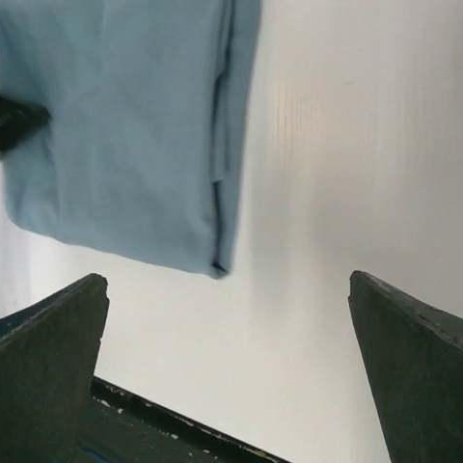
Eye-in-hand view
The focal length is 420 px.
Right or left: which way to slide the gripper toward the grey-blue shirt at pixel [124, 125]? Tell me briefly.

Left, as far as I can tell.

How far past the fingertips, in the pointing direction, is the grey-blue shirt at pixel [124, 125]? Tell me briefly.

Roughly 7.8 inches ahead of the tips.

